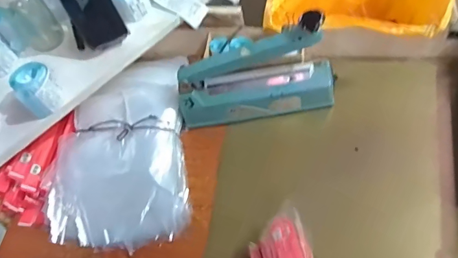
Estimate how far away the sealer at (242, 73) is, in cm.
69.0
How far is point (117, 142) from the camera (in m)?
0.673
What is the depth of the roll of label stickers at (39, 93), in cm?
63.6
